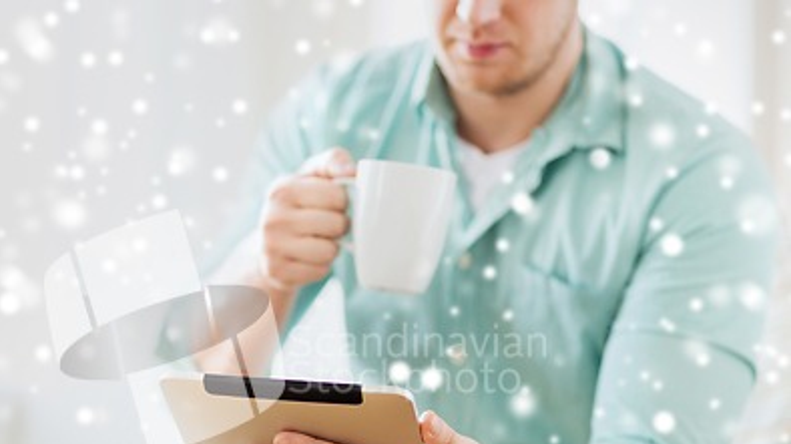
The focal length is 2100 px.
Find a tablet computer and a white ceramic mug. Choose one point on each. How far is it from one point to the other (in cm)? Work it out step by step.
Tablet computer: at (270, 414), depth ≈ 152.5 cm
White ceramic mug: at (398, 224), depth ≈ 183.7 cm
Difference in the image plane ≈ 18.9 cm
Depth difference = 183.7 - 152.5 = 31.2 cm
Distance = √(difference in the image plane² + depth difference²) = √(18.9² + 31.2²) = 36.5 cm
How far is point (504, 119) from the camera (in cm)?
212.1
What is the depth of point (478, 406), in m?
2.020
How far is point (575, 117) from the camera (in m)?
2.050
